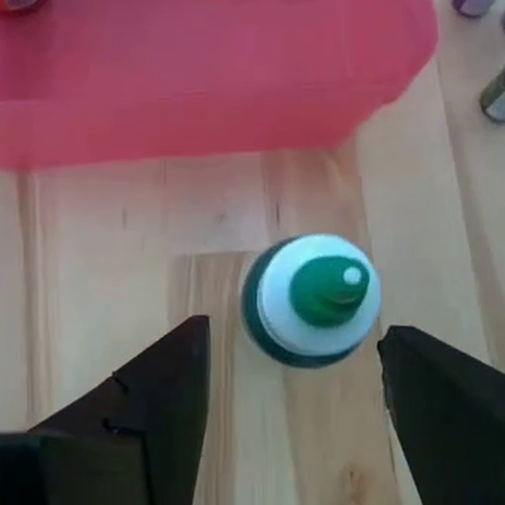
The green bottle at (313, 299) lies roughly 1.0 cm from the fingertips.
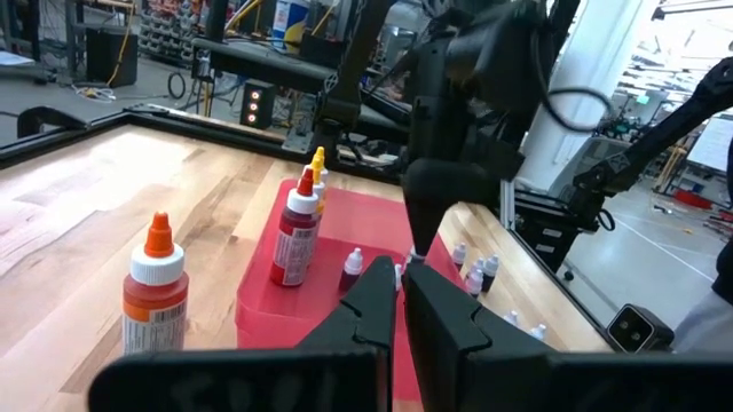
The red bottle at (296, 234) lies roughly 25.9 cm from the fingertips.
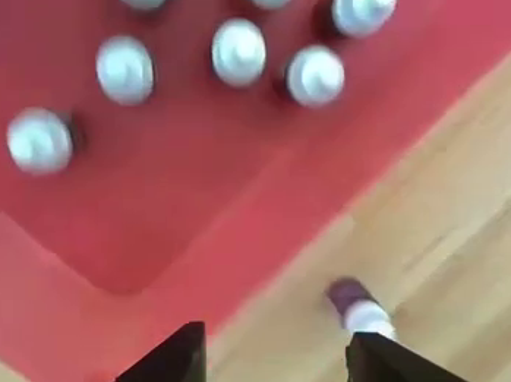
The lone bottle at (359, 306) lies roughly 11.3 cm from the fingertips.
